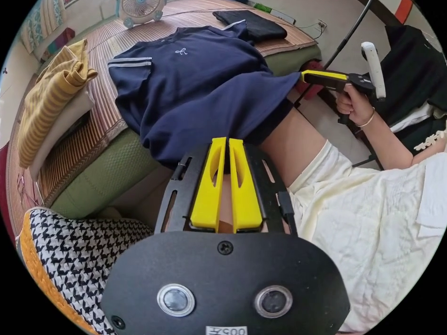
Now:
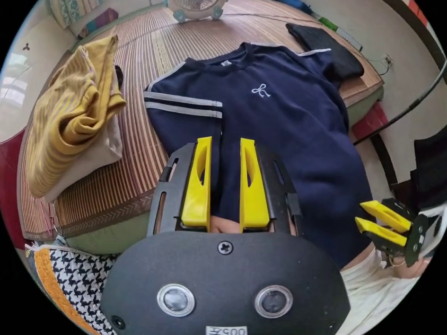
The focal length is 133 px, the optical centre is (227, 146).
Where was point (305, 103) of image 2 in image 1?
[222, 56]
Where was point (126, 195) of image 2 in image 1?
[96, 138]
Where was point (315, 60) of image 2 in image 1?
[233, 30]
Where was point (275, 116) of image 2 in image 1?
[198, 66]
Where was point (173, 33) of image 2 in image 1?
[124, 37]
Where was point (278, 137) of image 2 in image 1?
[200, 75]
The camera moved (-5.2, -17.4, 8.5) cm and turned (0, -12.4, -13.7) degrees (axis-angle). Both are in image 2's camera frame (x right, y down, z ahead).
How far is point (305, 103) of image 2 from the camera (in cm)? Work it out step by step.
Same point in image 1: (222, 56)
Lens distortion: too large to triangulate
Estimated depth ≈ 27.7 cm
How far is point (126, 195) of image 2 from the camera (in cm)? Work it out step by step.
Same point in image 1: (96, 138)
Lens distortion: too large to triangulate
Estimated depth ≈ 19.2 cm
